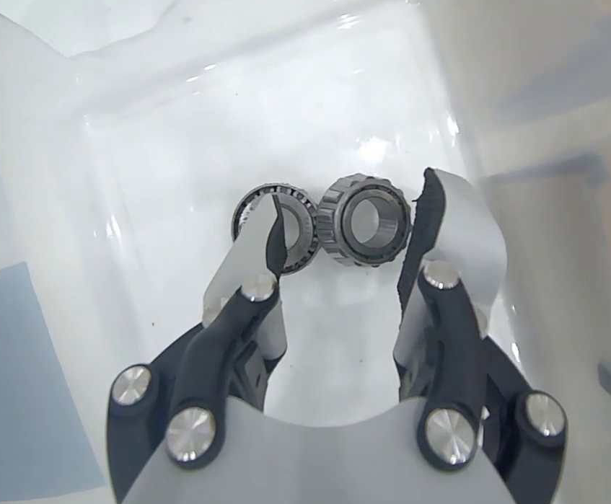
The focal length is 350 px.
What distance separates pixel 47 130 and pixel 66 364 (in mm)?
119

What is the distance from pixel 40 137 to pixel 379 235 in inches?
6.79

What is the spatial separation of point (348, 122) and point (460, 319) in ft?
0.330

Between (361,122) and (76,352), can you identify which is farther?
(76,352)

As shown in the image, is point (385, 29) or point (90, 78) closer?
point (385, 29)

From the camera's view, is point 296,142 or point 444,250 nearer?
point 444,250

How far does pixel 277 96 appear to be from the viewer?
0.150 meters

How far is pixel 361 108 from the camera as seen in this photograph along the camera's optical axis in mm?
144

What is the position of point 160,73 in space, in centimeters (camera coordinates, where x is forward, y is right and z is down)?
(15.7, -7.0, -8.4)

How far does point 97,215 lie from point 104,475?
13.6cm

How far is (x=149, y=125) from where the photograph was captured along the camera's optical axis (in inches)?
6.41

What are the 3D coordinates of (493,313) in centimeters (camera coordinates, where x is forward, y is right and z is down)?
(14.9, 8.1, 2.7)

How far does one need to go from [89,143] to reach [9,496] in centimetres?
21.0

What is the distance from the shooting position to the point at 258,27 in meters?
0.141

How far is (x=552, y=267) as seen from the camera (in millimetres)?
110

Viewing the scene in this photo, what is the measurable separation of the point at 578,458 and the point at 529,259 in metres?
0.086

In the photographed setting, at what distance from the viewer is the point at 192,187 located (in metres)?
0.164

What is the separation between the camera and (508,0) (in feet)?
0.267

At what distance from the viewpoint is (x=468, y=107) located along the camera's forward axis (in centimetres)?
13.0

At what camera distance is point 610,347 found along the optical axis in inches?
3.59

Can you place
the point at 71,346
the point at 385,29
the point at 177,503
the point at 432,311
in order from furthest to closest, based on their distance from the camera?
the point at 71,346
the point at 385,29
the point at 432,311
the point at 177,503

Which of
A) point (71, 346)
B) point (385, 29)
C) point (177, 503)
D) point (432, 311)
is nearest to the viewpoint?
point (177, 503)

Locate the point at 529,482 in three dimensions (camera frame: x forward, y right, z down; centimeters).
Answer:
(6.3, 4.0, 4.2)
